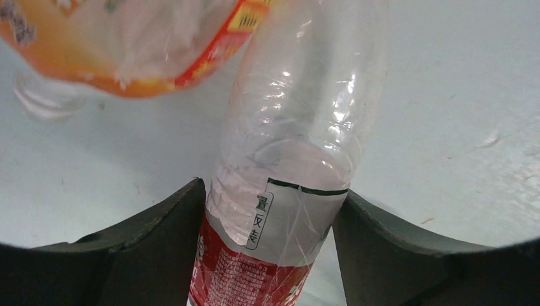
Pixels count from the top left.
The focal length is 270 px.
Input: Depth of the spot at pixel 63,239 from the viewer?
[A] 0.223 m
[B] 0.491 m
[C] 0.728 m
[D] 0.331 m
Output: A
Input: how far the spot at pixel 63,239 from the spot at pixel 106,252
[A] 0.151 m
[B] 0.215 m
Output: B
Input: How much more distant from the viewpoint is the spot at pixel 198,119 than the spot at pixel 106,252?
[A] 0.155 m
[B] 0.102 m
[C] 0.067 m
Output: B
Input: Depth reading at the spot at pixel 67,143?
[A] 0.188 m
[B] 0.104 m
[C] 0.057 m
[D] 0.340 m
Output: A
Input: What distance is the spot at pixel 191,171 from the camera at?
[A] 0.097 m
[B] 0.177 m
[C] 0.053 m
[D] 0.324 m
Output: B
